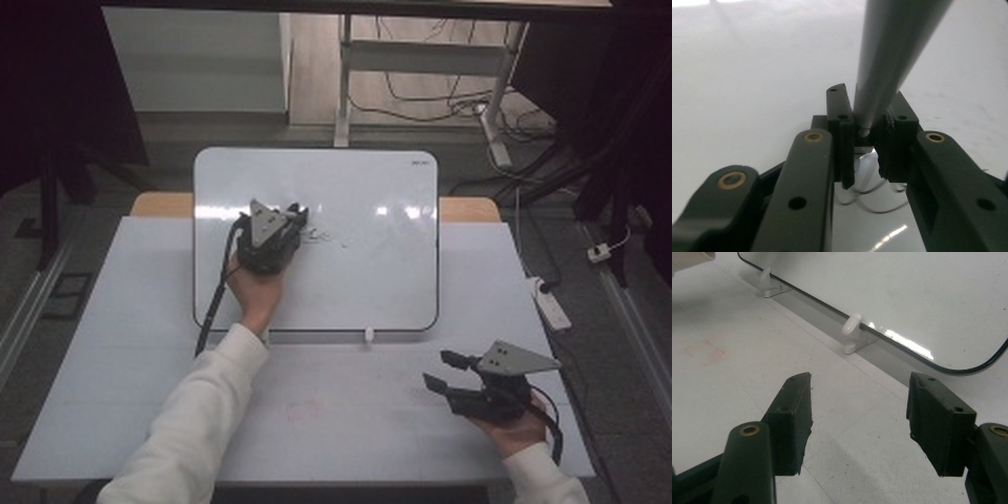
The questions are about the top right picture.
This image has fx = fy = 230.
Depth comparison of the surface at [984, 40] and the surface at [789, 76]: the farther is the surface at [984, 40].
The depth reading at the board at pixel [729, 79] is 12cm.
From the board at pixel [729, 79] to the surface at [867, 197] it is 9cm.
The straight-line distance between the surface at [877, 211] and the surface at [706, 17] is 14cm.
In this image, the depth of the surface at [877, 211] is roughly 11cm.
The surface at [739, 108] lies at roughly 12cm from the camera.
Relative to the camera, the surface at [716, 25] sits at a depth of 13cm.
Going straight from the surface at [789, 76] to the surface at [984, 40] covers 17cm.
